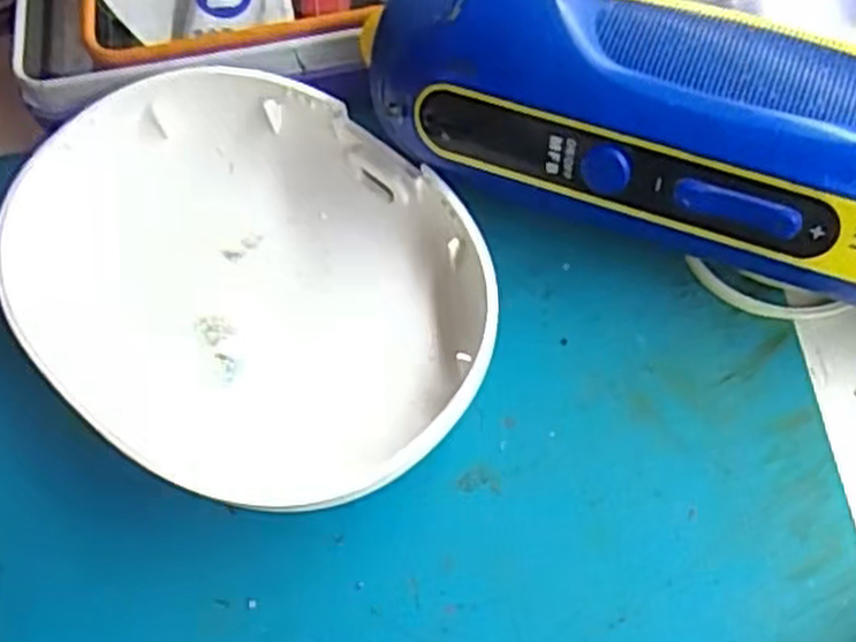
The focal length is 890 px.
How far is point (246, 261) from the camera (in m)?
0.14
